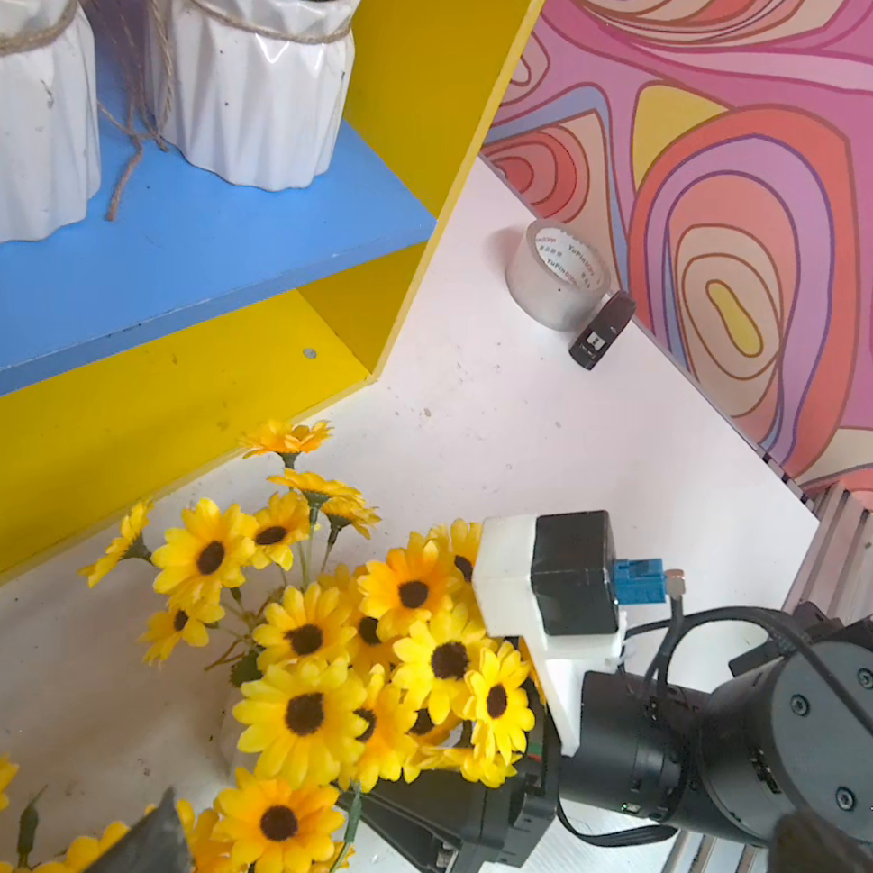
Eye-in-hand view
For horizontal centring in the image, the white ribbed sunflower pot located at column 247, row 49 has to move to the right.
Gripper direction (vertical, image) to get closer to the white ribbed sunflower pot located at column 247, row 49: up.
